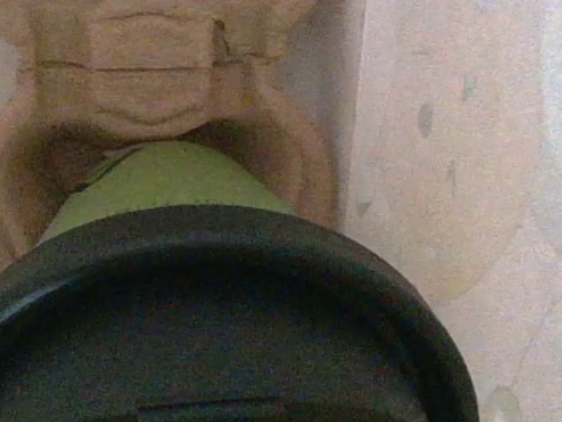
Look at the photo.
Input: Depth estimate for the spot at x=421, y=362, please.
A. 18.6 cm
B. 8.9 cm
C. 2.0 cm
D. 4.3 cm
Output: B
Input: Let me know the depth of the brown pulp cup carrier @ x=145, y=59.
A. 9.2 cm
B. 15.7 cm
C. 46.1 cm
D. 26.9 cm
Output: B
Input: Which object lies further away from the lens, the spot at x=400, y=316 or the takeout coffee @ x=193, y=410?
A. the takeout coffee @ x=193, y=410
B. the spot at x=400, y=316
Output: B
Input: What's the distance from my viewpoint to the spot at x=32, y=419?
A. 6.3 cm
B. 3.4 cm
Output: A
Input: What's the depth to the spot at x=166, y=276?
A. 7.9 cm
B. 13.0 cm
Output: A
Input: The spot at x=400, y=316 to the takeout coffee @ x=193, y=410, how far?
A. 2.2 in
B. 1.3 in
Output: B
